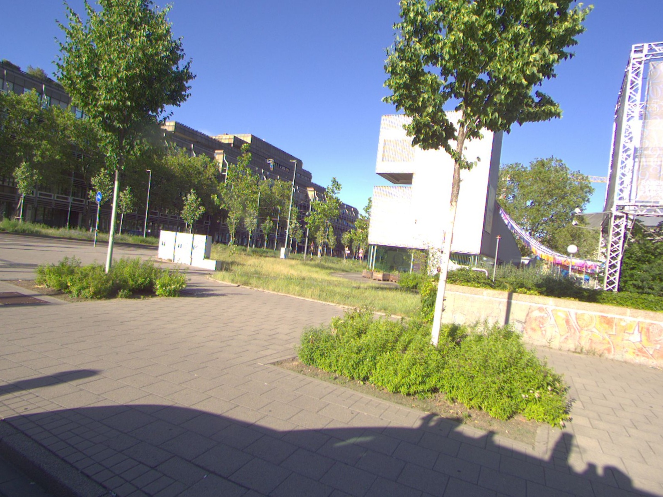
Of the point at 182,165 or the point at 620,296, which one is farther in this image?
the point at 182,165

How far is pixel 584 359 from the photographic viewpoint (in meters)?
7.04

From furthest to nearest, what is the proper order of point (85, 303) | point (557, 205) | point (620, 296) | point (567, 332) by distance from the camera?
point (557, 205), point (620, 296), point (567, 332), point (85, 303)

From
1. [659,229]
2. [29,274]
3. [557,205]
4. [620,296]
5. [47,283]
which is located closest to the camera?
[47,283]

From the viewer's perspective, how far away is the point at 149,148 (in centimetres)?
887

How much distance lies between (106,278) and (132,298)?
1.97ft

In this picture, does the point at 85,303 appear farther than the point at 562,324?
No

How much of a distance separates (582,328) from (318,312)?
5.15 metres

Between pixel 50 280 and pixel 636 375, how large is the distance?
411 inches

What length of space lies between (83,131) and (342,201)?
37.8 meters

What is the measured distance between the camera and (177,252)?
19.6 meters

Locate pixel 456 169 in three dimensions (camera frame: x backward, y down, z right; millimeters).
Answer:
(-5334, -979, 1617)

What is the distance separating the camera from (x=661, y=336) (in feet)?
23.3

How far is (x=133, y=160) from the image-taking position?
9.24m

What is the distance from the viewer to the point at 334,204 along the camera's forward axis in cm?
3734

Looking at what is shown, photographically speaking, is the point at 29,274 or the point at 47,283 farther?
the point at 29,274

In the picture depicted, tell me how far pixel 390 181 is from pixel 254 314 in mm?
32821

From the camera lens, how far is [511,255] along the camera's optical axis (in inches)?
1964

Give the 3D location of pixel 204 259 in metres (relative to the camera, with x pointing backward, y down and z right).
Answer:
(-18.68, 0.49, -5.83)

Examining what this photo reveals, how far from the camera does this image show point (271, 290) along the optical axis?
11.5 metres

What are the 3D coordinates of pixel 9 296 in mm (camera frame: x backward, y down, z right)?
(-7004, 805, -5541)

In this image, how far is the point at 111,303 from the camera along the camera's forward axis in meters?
7.24

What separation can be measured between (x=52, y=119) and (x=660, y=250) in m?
64.2
